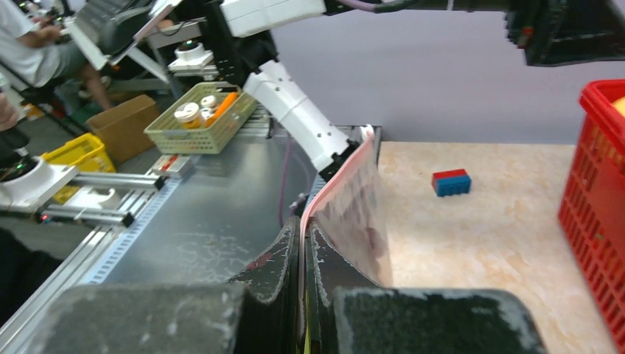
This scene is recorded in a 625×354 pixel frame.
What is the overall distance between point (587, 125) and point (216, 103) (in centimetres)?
91.0

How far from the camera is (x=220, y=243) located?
0.622 m

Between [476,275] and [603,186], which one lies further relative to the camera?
[476,275]

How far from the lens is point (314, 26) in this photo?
71.8cm

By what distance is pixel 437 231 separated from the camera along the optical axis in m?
0.575

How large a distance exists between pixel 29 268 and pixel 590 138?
1043 mm

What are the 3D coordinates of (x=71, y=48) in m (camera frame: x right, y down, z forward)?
(-1.769, -0.958, 2.304)

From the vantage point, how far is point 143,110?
7.736 ft

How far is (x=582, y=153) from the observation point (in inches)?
17.51

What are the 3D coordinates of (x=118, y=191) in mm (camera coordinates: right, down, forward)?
(-482, 30, 785)

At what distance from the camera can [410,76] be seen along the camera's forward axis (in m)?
0.740

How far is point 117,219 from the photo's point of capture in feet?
2.237

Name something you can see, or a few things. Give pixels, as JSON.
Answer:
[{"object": "zipper", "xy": [340, 177]}]

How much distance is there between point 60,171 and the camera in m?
0.773

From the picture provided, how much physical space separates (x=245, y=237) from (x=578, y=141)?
1.869 feet

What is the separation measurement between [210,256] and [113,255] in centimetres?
21.3

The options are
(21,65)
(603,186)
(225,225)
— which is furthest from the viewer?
(21,65)

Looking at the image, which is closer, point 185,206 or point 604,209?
point 604,209
